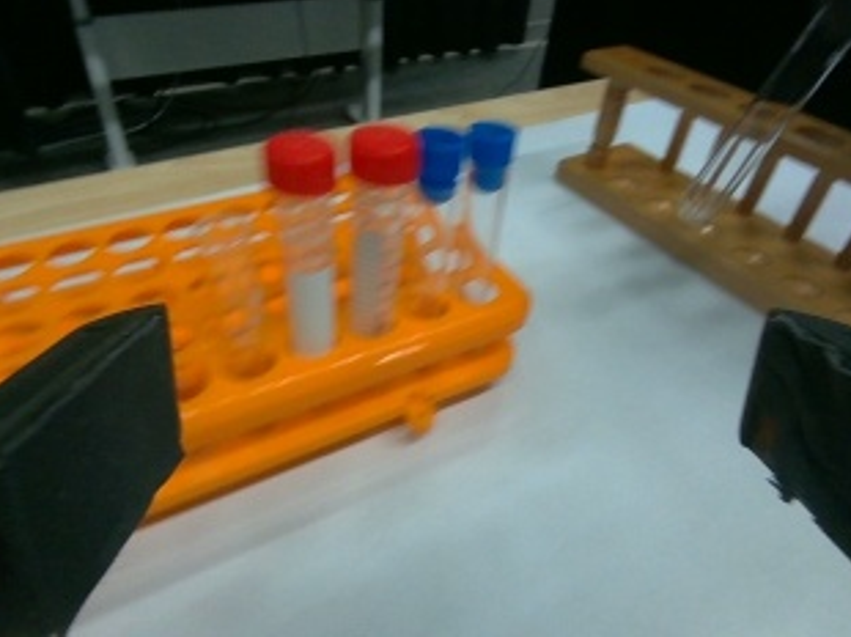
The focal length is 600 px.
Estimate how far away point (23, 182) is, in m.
1.57
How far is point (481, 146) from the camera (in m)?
0.19
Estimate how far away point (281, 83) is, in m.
2.14
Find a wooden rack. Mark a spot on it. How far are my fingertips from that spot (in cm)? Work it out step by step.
Where the fingertips would meet: pixel (454, 348), depth ≈ 11.4 cm
Wooden rack: pixel (753, 253), depth ≈ 32.6 cm
Ahead = object depth - fingertip depth = 32.6 - 11.4 = 21.2 cm
Right of the fingertips ≈ 18.3 cm
Down from the fingertips ≈ -3.8 cm
Total distance = √(ahead² + right² + down²) = √(21.2² + 18.3² + (-3.8)²) = 28.3 cm
